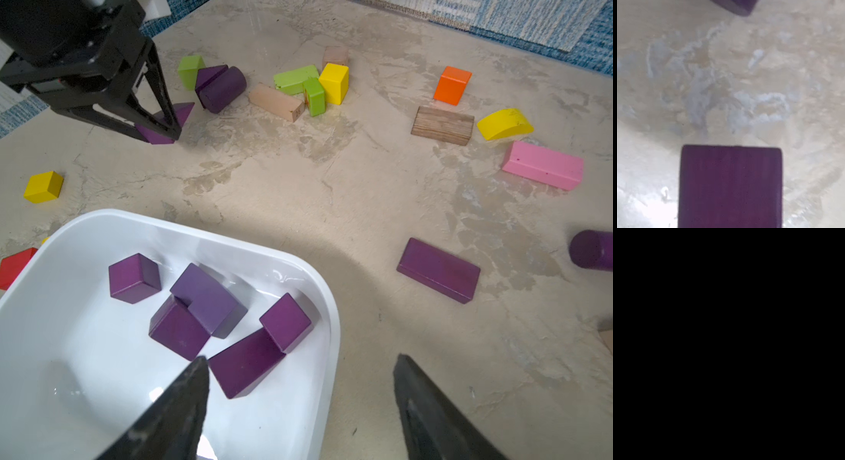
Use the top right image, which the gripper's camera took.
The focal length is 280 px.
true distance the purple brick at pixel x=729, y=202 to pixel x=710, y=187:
0.6 centimeters
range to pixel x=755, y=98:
12.7 centimeters
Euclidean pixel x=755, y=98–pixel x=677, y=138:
3.9 centimeters
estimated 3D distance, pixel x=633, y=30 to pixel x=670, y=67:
1.9 centimeters
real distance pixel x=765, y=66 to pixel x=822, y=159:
5.4 centimeters
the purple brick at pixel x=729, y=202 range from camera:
7.6 centimeters
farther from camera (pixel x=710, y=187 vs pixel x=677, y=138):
pixel x=677, y=138
